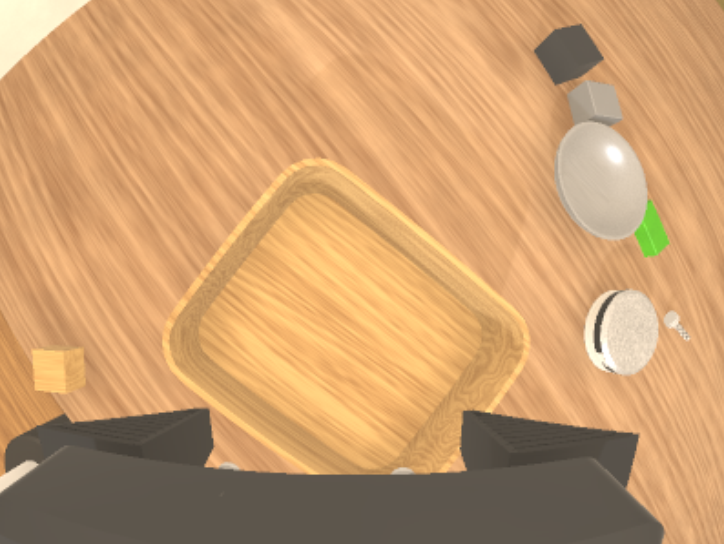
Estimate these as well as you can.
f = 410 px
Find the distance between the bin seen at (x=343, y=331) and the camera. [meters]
0.336
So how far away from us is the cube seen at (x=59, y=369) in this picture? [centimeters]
27.0
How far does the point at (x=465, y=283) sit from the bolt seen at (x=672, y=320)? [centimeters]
28.9
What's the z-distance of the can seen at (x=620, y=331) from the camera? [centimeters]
33.8
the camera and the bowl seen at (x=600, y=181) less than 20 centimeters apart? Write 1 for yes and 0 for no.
0
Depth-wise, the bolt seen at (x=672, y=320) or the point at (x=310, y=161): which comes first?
point at (x=310, y=161)
